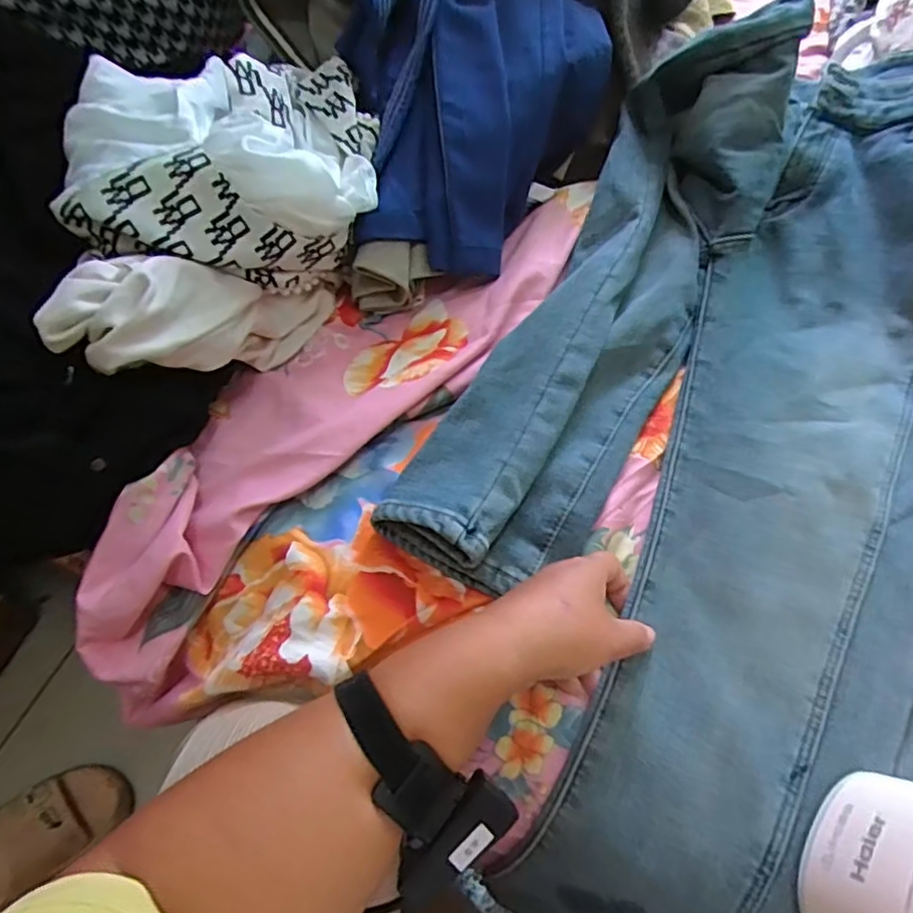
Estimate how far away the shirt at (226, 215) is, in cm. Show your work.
Endpoints: (49, 204), (377, 204)
Real size ~ 26.4 cm
Size in the image = 377 - 49 = 328 px
Focal length ~ 630 px
Distance from the camera = focal length * real size / size in the image = 630 * 26.4 / 328 = 50.7 cm
